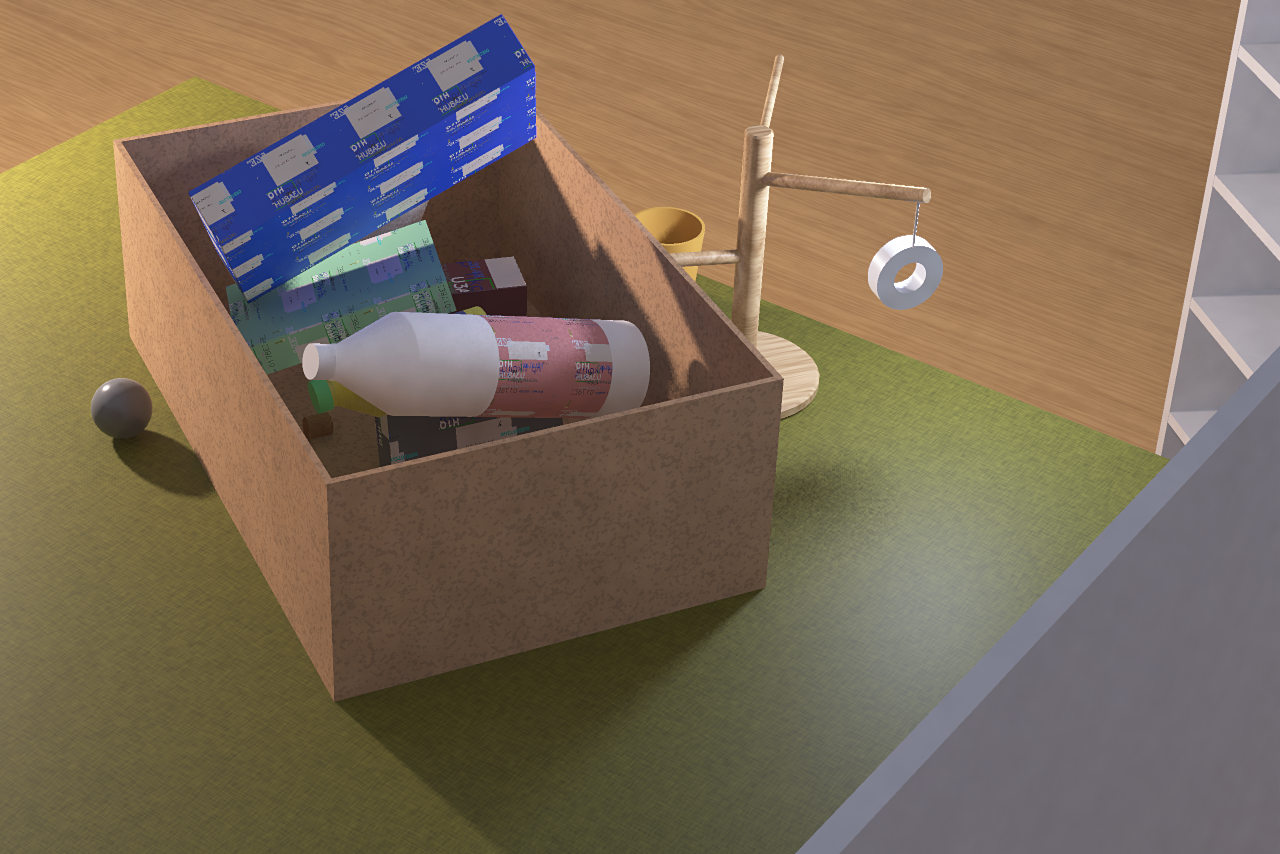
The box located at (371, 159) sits 214 centimetres from the camera.
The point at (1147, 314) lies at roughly 391 centimetres from the camera.
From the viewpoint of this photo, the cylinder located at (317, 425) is 239 centimetres away.
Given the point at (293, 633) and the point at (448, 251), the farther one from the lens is the point at (448, 251).
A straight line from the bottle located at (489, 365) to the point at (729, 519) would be 24 centimetres long.
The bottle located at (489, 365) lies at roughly 216 centimetres from the camera.
